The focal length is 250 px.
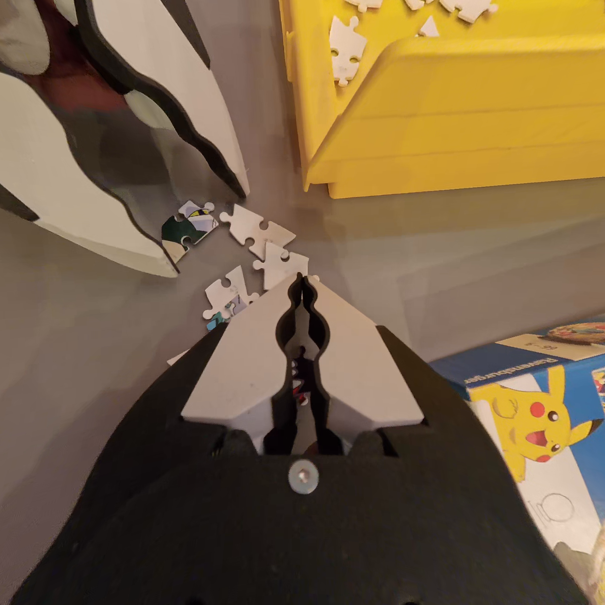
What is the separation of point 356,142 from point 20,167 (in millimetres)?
111

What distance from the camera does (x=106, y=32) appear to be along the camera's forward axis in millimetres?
84

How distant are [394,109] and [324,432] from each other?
155 mm

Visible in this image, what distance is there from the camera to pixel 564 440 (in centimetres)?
10.9

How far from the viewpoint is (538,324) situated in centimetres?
16.3

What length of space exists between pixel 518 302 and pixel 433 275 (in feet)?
0.19

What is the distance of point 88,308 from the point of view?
14.8 centimetres

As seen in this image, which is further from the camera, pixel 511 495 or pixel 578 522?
pixel 578 522

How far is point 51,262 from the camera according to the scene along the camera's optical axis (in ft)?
0.49

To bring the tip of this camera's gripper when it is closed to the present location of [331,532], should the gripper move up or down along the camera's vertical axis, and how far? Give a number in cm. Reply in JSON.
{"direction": "down", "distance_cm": 5.4}

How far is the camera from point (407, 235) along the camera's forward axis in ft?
0.53

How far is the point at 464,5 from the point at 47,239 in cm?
30.0

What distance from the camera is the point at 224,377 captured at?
0.07 metres

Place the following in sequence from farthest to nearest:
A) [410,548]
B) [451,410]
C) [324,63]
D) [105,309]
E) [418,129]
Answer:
[105,309], [324,63], [418,129], [451,410], [410,548]

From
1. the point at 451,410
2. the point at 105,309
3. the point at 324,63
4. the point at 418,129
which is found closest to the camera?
the point at 451,410

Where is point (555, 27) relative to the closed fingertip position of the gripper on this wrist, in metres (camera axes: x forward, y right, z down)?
(0.018, 0.169, -0.170)

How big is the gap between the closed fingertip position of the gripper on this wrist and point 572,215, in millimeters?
183

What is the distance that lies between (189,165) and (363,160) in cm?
11.0

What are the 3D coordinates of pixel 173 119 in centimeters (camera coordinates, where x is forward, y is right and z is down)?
(11.4, -5.8, -8.2)

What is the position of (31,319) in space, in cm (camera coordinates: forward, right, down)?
(14.6, -15.6, 1.0)

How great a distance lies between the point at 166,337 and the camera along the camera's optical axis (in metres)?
0.15

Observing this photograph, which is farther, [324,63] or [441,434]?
[324,63]

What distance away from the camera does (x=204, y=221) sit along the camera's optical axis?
150 millimetres

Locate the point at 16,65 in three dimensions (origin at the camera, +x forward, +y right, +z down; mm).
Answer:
(92, -103, -86)

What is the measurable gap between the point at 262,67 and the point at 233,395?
0.653ft

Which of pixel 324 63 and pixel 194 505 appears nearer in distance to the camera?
pixel 194 505

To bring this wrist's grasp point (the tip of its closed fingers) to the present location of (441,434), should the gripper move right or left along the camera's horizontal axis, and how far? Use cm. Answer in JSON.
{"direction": "right", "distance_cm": 3.3}
